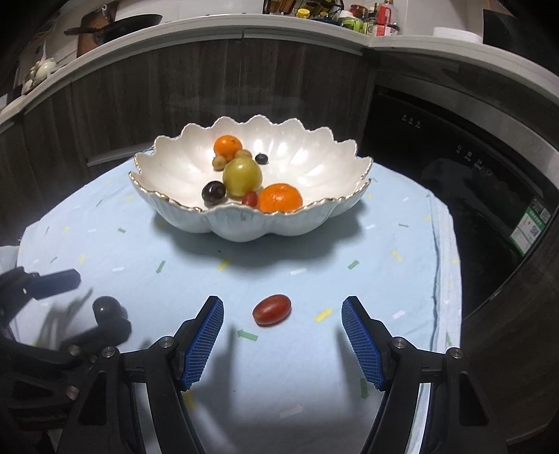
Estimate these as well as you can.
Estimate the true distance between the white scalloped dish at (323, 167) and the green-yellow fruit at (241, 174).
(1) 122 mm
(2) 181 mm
1
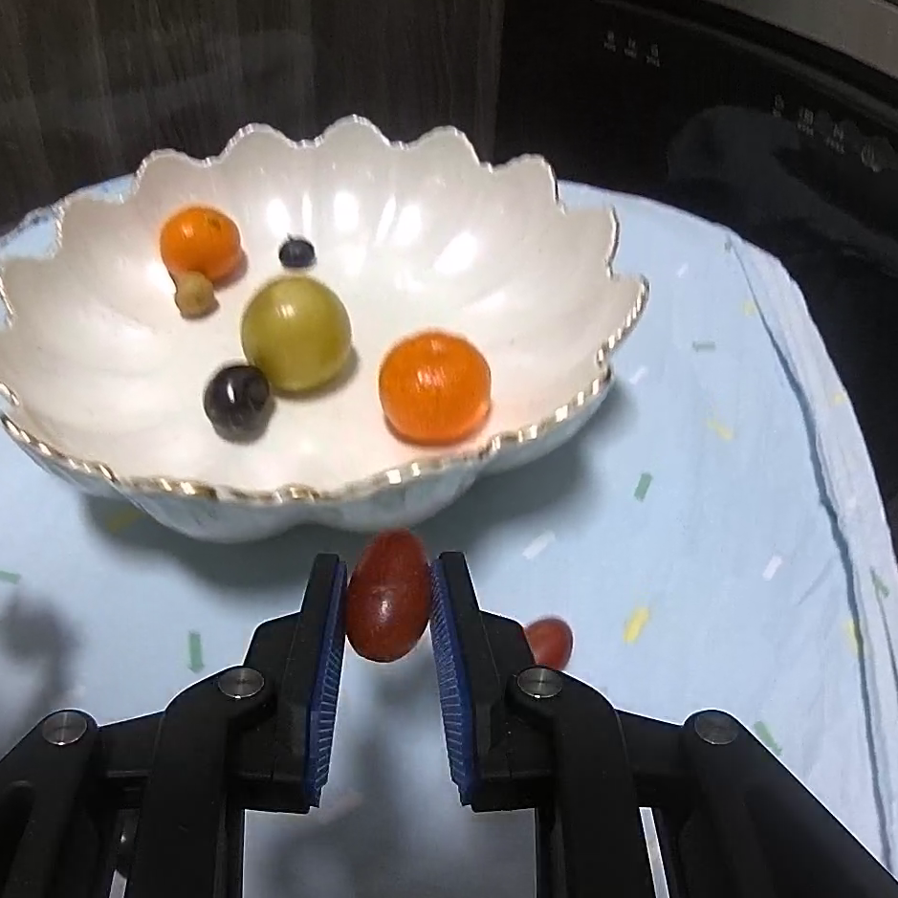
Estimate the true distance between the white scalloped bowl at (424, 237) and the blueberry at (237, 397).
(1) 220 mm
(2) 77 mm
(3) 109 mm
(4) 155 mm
4
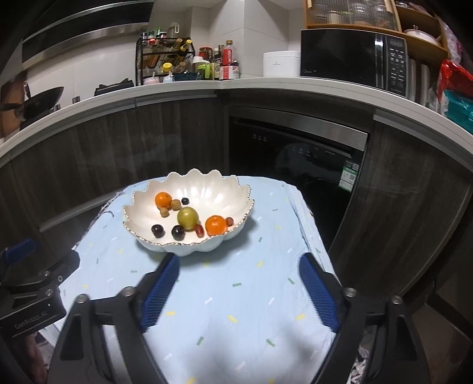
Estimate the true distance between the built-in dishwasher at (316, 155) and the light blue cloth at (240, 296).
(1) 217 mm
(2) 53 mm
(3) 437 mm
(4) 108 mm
3
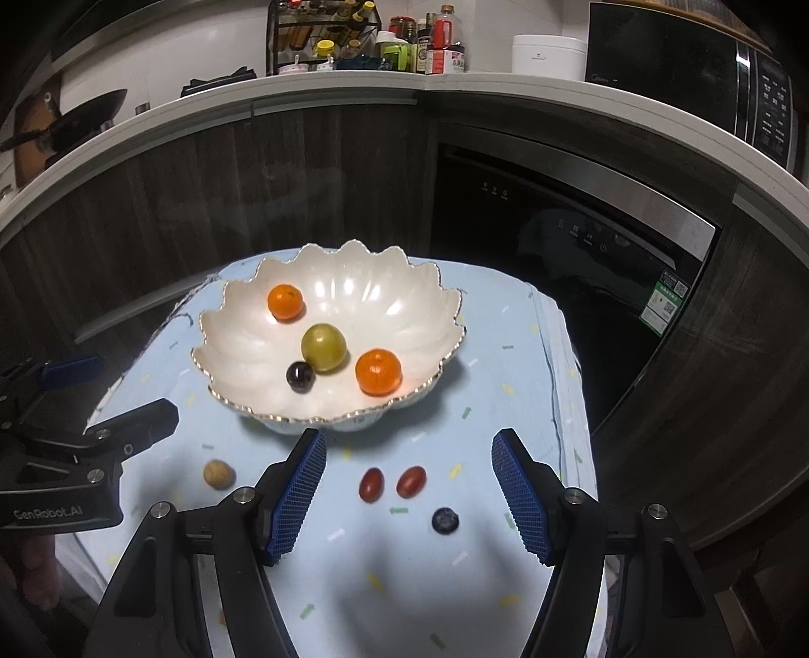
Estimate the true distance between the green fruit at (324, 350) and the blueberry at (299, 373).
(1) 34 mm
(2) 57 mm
1
